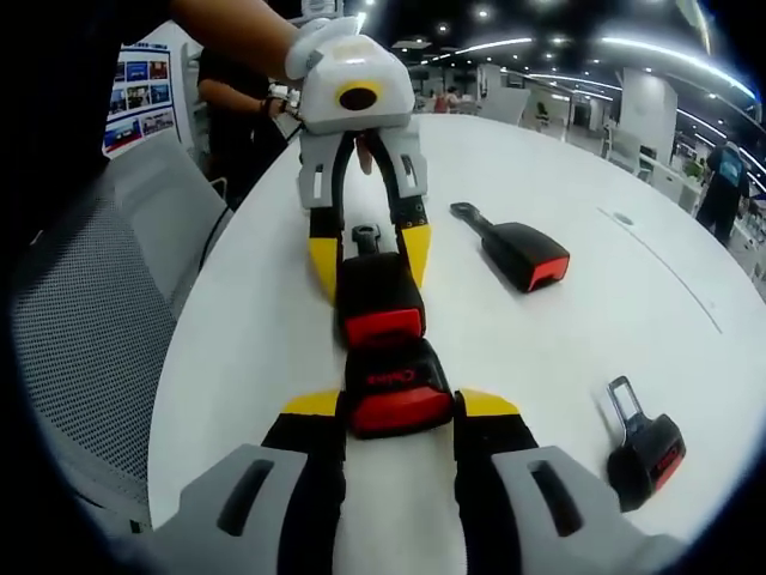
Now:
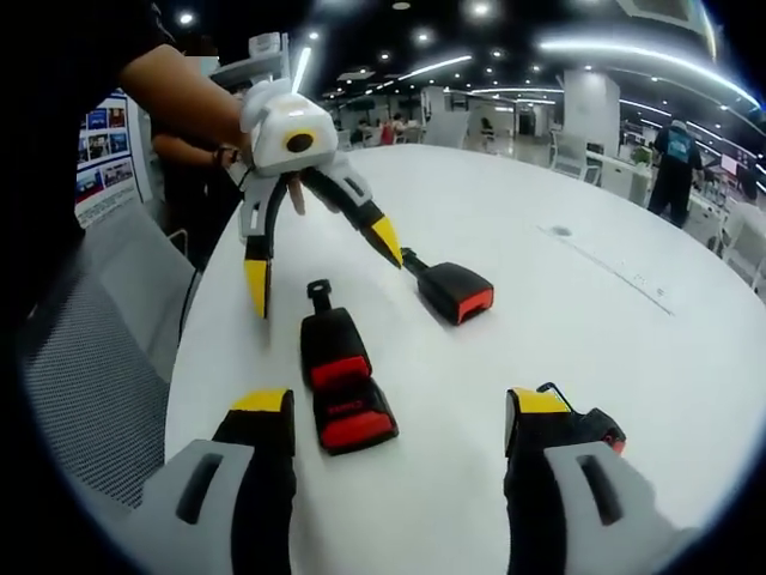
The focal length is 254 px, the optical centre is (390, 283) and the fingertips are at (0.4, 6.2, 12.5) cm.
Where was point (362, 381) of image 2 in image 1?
[413, 342]
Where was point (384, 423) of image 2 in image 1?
[443, 404]
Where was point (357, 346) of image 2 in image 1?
[411, 298]
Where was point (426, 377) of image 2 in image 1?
[489, 349]
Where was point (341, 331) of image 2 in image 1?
[391, 279]
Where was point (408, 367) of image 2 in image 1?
[469, 332]
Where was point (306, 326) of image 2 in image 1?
[346, 270]
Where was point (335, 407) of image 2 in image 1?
[377, 377]
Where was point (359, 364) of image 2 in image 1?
[411, 319]
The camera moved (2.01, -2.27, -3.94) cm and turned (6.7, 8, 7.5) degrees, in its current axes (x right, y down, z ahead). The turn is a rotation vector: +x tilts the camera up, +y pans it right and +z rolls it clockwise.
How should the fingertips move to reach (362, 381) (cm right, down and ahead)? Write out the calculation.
Same point in image 1: (413, 342)
Lens distortion: too large to triangulate
Depth ≈ 17.8 cm
Right of the camera ≈ -2.1 cm
Down from the camera ≈ 7.3 cm
Offset = (right, down, depth) - fingertips = (-2.1, 7.3, 17.8) - (0.4, 6.2, 12.5) = (-2.5, 1.1, 5.3) cm
Between the fingers? no
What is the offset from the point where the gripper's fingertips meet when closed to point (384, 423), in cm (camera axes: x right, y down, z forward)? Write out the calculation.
Same point in image 1: (443, 404)
Lens distortion: too large to triangulate
Depth ≈ 14.1 cm
Right of the camera ≈ -0.4 cm
Down from the camera ≈ 8.7 cm
Offset = (right, down, depth) - fingertips = (-0.4, 8.7, 14.1) - (0.4, 6.2, 12.5) = (-0.8, 2.5, 1.6) cm
Between the fingers? no
